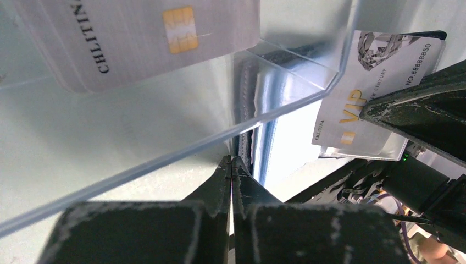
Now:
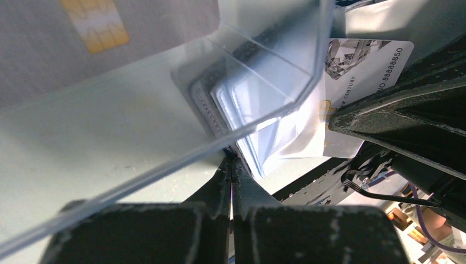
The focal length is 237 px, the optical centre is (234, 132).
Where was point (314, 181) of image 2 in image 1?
[312, 197]
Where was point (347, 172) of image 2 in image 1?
[342, 190]
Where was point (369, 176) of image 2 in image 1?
[363, 196]
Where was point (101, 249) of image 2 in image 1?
on the gripper
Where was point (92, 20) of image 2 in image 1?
[178, 29]
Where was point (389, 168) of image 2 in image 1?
[381, 189]
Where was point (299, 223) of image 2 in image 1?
on the gripper
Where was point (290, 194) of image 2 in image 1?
hidden
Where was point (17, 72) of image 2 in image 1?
[123, 63]
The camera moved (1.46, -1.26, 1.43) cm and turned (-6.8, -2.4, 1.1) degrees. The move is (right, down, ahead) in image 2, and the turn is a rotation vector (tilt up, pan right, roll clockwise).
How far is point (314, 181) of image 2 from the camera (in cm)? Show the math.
Match in image 1: (312, 197)
Lens distortion: small
Without the rotation = (312, 197) rotated by (6.8, 2.4, -1.1) degrees = (322, 167)
Parallax in y = 167 - 181 = -14 px
Pixels from centre = 167 - 132 = 35 px
Depth = (focal length × move down - pixels from centre × move ahead) / parallax = (237 × (-1.26) - 35 × 1.43) / (-14) = (-298.62 - 50.05) / (-14) = -348.67 / (-14) = 24.9 cm
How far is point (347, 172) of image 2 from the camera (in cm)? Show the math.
Match in image 1: (342, 190)
Lens distortion: small
Without the rotation = (342, 190) rotated by (6.8, 2.4, -1.1) degrees = (353, 160)
Parallax in y = 160 - 172 = -12 px
Pixels from centre = 160 - 132 = 28 px
Depth = (focal length × move down - pixels from centre × move ahead) / parallax = (237 × (-1.26) - 28 × 1.43) / (-12) = (-298.62 - 40.04) / (-12) = -338.66 / (-12) = 28.2 cm
